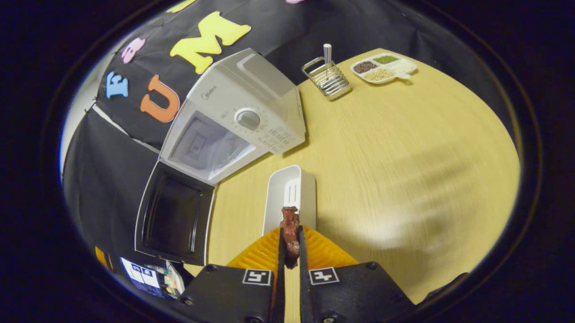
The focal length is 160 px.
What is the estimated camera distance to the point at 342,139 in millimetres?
277

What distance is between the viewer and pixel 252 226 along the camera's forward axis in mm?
309

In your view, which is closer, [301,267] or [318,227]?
[301,267]

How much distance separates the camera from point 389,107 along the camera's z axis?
0.234 m

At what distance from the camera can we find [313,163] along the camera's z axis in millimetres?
292

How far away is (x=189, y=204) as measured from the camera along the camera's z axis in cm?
41.3

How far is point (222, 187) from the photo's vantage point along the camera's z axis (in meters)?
0.510

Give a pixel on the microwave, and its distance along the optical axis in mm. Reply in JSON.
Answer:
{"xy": [235, 120], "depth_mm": 252}

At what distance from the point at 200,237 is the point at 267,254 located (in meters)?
0.461

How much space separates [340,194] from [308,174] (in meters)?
0.061

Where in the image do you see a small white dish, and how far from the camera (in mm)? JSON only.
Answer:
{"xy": [290, 192], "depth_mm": 264}

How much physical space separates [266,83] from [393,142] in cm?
25.8

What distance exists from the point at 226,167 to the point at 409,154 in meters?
0.485

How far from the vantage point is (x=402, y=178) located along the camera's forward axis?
16.7 centimetres

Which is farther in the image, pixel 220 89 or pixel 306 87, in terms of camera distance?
pixel 306 87

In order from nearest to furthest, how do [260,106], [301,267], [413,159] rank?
[301,267]
[413,159]
[260,106]

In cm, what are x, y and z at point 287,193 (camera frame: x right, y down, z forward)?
(0.0, 6.5, 26.8)

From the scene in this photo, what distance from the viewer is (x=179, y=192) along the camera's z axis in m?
0.397

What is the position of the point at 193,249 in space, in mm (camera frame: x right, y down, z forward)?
(-308, 322, 346)

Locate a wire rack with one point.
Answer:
(327,77)
